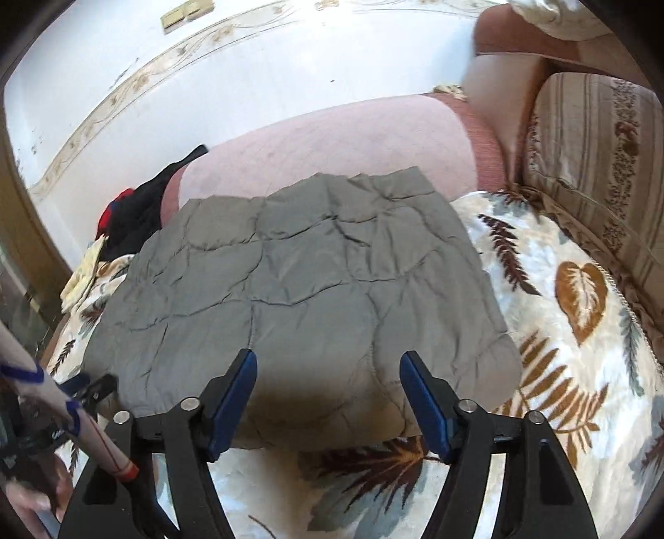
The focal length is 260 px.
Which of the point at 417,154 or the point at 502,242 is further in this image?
the point at 417,154

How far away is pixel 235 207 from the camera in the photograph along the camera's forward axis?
0.304 metres

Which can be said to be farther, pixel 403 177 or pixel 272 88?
pixel 272 88

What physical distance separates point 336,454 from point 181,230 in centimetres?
31.0

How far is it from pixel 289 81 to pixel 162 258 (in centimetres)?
57.5

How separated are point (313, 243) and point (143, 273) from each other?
0.268 metres

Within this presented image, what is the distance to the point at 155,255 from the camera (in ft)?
1.008

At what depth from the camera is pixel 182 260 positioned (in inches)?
11.00

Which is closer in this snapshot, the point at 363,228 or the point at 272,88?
the point at 363,228

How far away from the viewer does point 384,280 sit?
0.680 ft

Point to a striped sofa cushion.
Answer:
[589, 166]

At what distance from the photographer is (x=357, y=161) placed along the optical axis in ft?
1.378

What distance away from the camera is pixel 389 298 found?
0.636ft

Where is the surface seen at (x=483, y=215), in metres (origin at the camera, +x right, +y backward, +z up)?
(0.264, -0.364, 0.121)

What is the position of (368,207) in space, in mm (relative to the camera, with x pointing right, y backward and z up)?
(44, -272, 88)

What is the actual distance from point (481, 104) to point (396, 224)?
52.6 centimetres

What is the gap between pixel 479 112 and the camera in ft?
1.398

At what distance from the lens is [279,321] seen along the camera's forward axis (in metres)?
0.200
